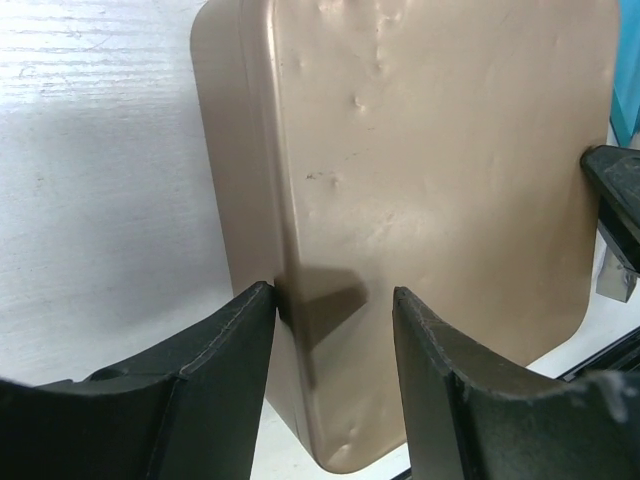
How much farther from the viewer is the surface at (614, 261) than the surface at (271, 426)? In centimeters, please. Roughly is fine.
About 11 centimeters.
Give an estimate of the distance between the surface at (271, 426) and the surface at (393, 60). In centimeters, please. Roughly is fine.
About 18 centimeters.
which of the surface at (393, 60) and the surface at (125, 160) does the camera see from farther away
The surface at (125, 160).
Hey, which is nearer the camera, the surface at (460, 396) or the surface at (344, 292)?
The surface at (460, 396).
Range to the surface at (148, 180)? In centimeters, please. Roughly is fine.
About 17 centimeters.
